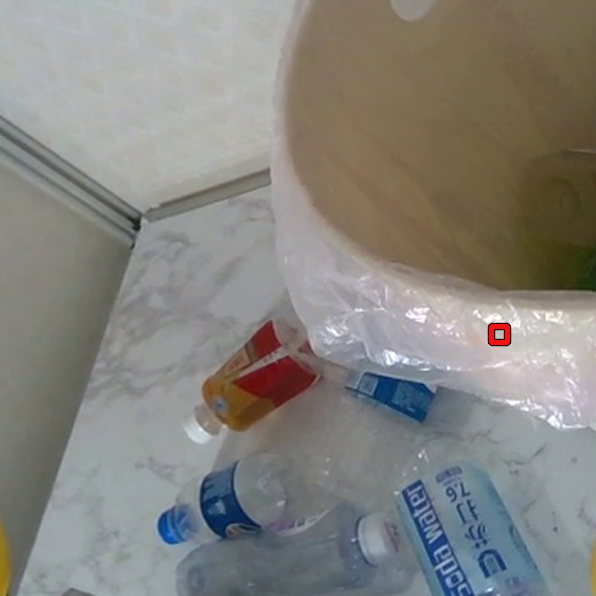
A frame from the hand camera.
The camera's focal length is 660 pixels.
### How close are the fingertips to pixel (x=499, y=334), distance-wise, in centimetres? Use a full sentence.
The distance separating pixel (x=499, y=334) from the fingertips is 8.2 cm.

